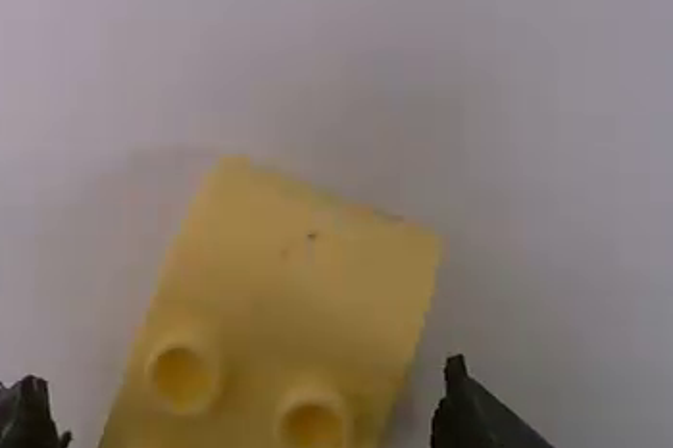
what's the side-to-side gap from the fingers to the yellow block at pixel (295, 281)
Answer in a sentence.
The sideways correction needed to align the end effector with the yellow block at pixel (295, 281) is 0.6 cm right.

